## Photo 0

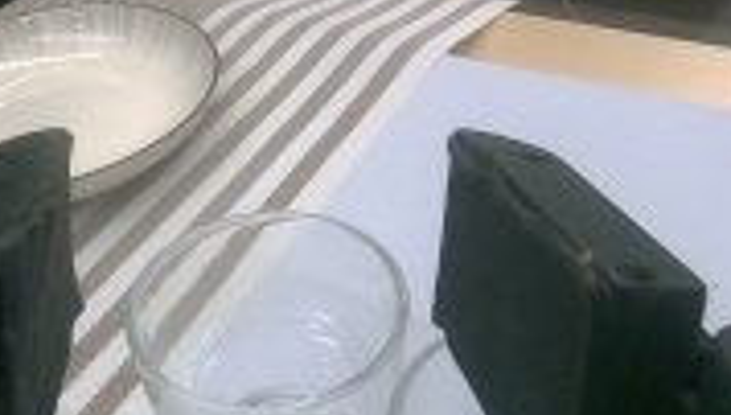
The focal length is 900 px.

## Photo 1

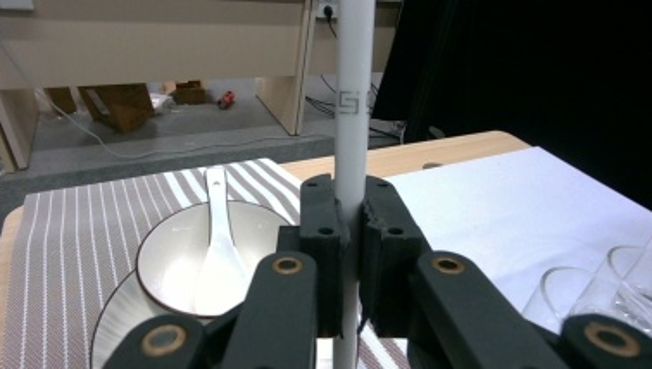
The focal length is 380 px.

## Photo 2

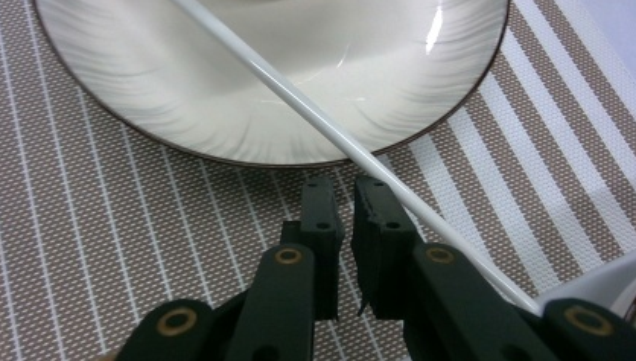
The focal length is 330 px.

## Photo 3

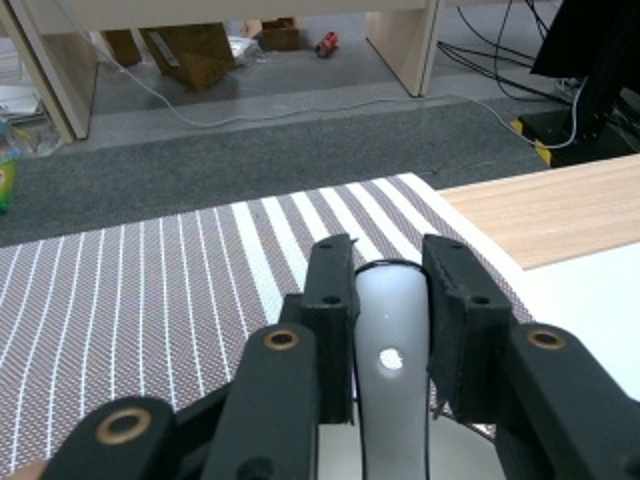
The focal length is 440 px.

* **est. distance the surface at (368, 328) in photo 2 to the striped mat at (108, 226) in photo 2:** 10.6 cm
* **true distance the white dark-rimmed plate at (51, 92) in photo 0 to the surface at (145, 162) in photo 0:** 13.1 cm
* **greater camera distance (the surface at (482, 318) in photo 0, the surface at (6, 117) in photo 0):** The surface at (6, 117) in photo 0
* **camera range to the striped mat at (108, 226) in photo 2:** 12.5 cm
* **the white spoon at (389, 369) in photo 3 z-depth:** 8.5 cm
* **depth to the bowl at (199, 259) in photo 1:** 29.8 cm
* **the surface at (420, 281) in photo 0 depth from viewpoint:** 36.2 cm
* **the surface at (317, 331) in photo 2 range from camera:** 12.2 cm
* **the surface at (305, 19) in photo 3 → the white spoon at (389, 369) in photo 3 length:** 229.4 cm
